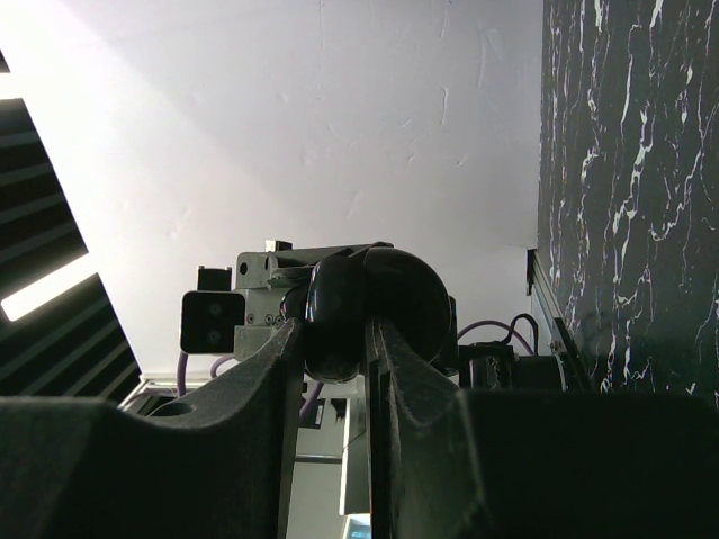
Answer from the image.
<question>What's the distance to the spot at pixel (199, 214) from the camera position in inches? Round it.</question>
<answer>Approximately 34 inches</answer>
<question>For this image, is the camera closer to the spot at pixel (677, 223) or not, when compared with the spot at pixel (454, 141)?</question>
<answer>Yep</answer>
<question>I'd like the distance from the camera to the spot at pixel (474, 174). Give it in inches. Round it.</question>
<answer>Approximately 29 inches</answer>
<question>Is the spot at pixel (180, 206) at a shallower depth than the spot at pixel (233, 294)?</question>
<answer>Nope</answer>
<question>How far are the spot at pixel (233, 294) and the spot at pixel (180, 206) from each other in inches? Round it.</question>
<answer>Approximately 25 inches</answer>
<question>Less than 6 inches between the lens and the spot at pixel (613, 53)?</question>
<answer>Nope</answer>
